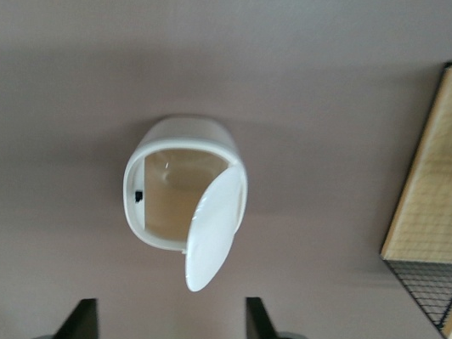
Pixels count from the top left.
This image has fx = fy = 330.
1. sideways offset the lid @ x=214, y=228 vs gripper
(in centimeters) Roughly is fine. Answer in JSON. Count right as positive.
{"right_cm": 3}
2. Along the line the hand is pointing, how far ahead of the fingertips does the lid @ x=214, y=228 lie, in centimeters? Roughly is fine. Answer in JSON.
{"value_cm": 17}
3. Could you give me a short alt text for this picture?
Small white bin seen from above, lid ajar
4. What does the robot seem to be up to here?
It seems to be reaching toward a small white container, perhaps to use its lid or put something in it.
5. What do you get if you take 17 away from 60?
43
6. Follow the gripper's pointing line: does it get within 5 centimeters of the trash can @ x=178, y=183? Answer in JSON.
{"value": true}
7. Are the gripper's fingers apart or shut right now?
Open, fingers apart
